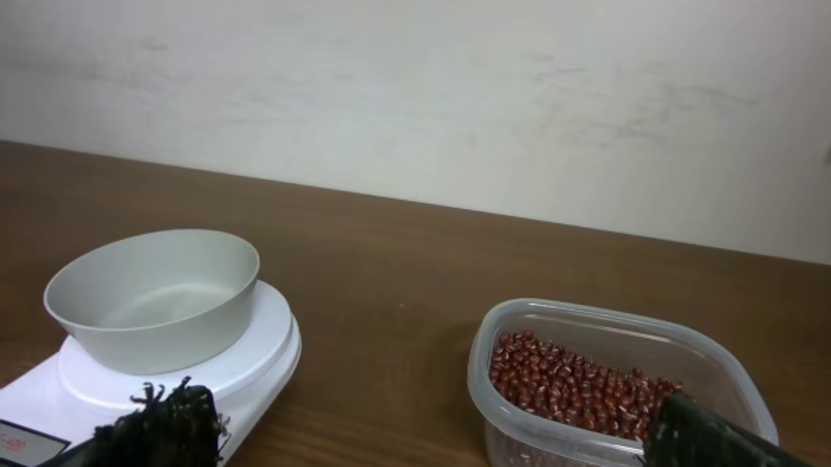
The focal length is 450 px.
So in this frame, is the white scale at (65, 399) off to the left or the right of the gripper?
Left.
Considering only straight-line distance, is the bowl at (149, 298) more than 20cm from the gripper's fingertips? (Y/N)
Y.
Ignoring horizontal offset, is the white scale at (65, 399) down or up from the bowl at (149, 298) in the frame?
Down.
